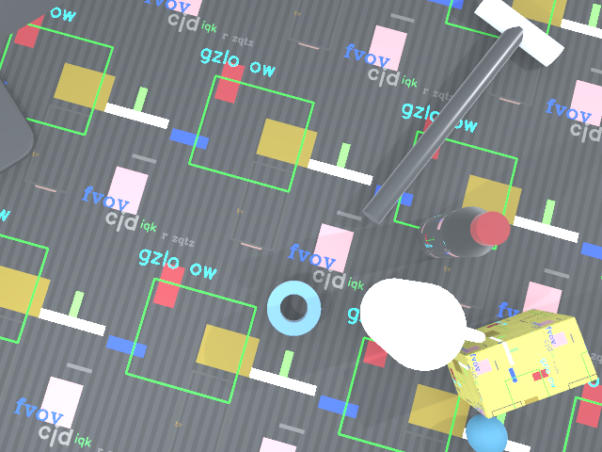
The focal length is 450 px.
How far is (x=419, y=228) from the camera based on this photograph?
53.9 centimetres

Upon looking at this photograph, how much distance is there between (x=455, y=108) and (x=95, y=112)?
0.430m

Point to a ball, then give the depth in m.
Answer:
[486,434], 0.488 m

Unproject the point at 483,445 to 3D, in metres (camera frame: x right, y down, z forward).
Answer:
(0.195, 0.235, 0.488)

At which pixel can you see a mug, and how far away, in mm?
(416,323), 530 mm

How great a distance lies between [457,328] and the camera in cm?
43.6

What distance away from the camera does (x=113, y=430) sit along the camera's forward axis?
513mm

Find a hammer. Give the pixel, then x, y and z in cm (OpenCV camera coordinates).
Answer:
(466,97), at (19.3, -15.0, 53.2)

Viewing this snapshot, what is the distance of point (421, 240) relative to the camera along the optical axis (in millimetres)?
526

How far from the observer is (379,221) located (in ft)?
1.713

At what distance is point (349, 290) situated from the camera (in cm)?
53.5

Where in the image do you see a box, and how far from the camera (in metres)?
[521,362], 0.457 metres

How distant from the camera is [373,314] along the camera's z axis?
0.454 meters

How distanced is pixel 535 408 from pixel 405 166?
31.9 centimetres

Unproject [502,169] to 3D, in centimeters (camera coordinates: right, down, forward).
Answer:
(24.4, -6.8, 55.3)

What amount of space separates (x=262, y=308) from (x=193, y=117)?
24.5 centimetres

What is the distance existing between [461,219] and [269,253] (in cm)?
21.9

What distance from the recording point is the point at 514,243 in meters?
0.546
